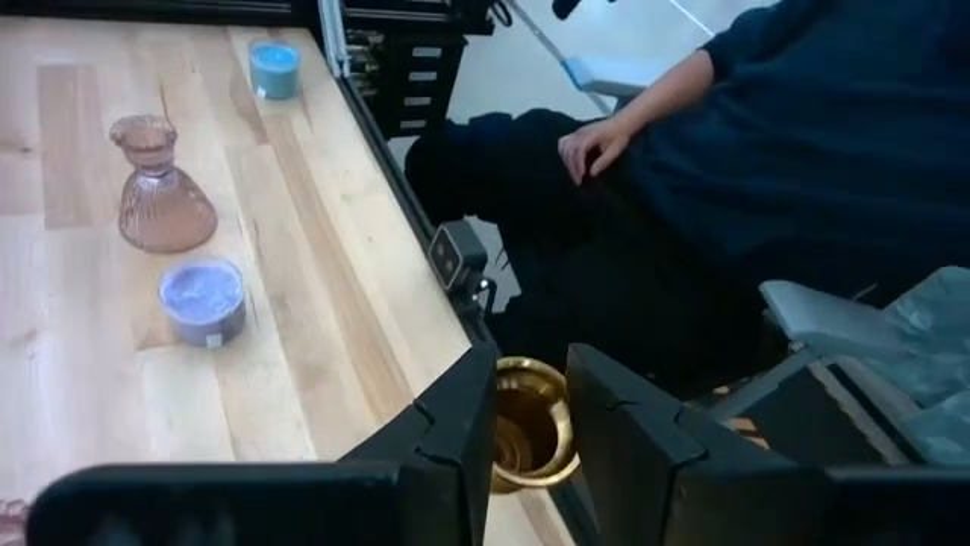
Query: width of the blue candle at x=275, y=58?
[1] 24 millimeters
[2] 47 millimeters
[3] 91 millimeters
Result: 2
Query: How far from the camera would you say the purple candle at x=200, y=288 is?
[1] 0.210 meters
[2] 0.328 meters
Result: 2
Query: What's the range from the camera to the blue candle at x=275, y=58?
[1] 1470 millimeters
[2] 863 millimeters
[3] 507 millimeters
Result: 3
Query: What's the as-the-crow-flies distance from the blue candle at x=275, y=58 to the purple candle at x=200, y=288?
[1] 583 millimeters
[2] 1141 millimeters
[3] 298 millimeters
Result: 3
